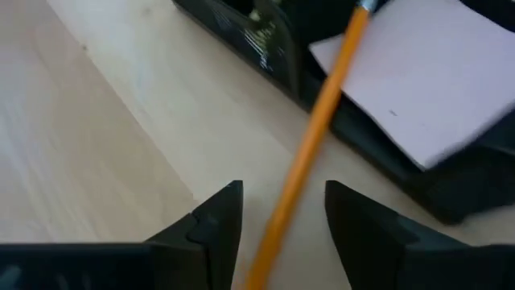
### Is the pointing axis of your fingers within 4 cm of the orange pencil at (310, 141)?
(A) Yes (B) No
(A) Yes

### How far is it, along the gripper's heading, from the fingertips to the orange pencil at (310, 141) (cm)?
0.8 cm

